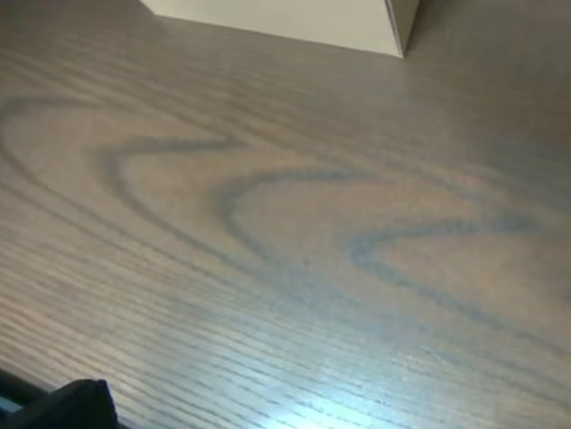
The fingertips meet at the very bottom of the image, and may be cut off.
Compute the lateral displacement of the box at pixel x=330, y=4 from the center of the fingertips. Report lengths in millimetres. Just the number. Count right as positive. -19
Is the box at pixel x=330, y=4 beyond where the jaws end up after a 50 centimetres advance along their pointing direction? no
